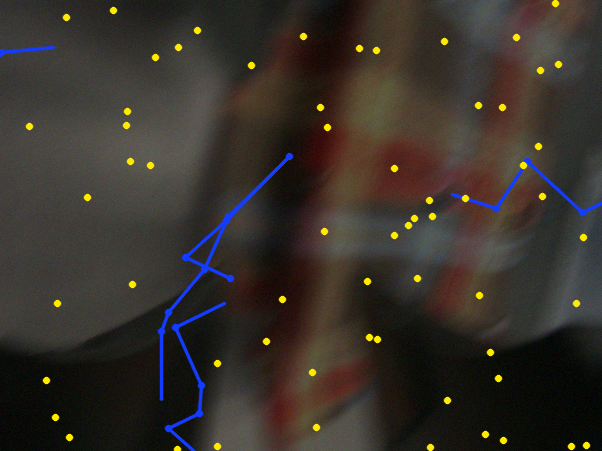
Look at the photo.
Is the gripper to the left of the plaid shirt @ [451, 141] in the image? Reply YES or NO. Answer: YES
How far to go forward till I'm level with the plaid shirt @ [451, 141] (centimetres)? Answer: 7.4cm
